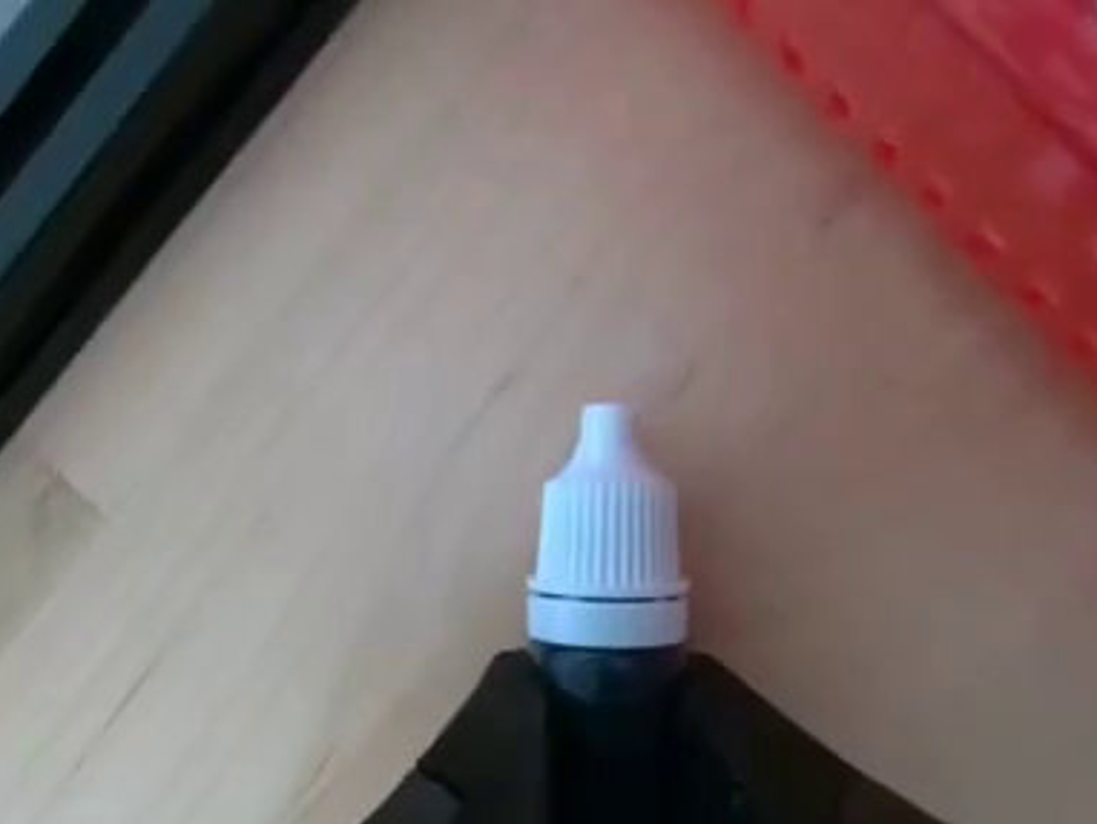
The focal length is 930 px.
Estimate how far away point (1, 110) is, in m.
0.101
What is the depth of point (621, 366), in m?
0.091
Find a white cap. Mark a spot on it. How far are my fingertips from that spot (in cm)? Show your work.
Where the fingertips would meet: pixel (611, 689), depth ≈ 11.0 cm
White cap: pixel (610, 590), depth ≈ 8.6 cm
Ahead = object depth − fingertip depth = 8.6 − 11.0 = -2.4 cm
Right of the fingertips ≈ -0.2 cm
Down from the fingertips ≈ -1.3 cm
Straight-line distance = √(ahead² + right² + down²) = √((-2.4)² + (-0.2)² + (-1.3)²) = 2.7 cm
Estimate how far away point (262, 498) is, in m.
0.099
